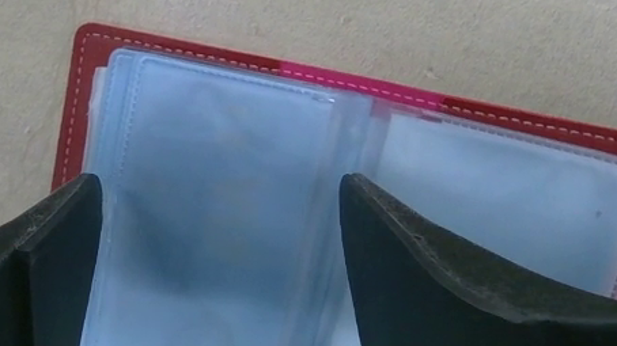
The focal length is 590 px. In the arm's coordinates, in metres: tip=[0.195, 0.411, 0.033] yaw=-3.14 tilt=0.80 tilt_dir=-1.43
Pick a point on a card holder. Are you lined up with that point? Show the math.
Card holder: pixel (224, 147)
Where the gripper would land, going straight down: (229, 173)
Offset right in the image ≈ -0.001 m
Offset up in the image ≈ 0.007 m
Image right, in the arm's axes = (cos(yaw), sin(yaw)) = (cos(-3.14), sin(-3.14)) = (-1.000, -0.002)
Image up, in the arm's axes = (-sin(yaw), cos(yaw)) = (0.002, -1.000)
Move = offset right × image right + offset up × image up = -0.001 × (-1.000, -0.002) + 0.007 × (0.002, -1.000) = (0.001, -0.007) m
New position = tip + move = (0.195, 0.411) + (0.001, -0.007) = (0.196, 0.404) m
Length of the move = √(0.001² + (-0.007)²) = 0.007 m
Lined up (within 0.02 m)? 0.007 < 0.02, so yes
